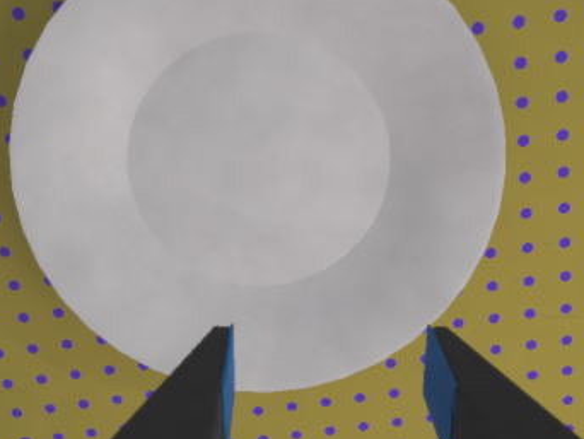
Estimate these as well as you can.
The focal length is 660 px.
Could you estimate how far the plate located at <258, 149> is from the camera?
The plate located at <258, 149> is at a depth of 278 mm.
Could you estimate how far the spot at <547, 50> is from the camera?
The spot at <547, 50> is at a depth of 272 mm.
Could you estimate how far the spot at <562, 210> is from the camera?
The spot at <562, 210> is at a depth of 296 mm.
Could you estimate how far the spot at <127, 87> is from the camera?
The spot at <127, 87> is at a depth of 264 mm.
